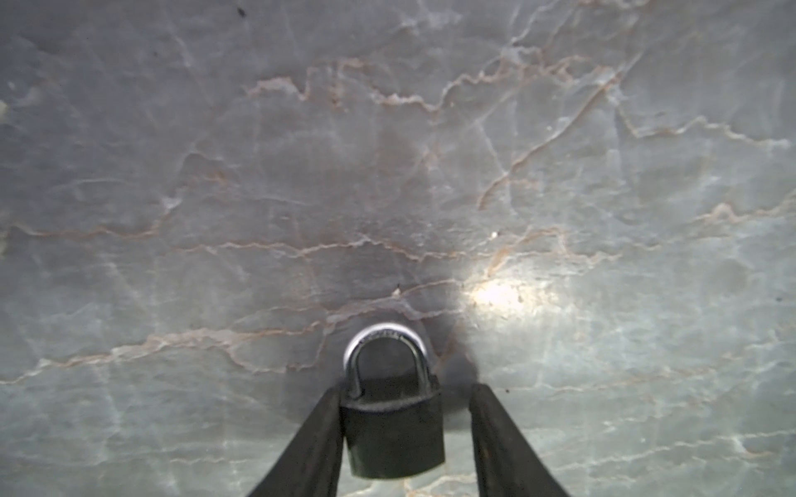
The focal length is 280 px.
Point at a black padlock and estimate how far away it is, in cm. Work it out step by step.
Position in the image: (391, 416)
Edges: (341, 405), (440, 396)
Apparent size = sqrt((440 - 341)**2 + (405 - 396)**2) = 99 px
Physical size ~ 3.1 cm
Depth = focal length * physical size / apparent size = 280 * 3.1 / 99 = 8.8 cm
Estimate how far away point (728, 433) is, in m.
0.110
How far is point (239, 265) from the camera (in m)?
0.084
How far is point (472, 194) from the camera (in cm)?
8.1
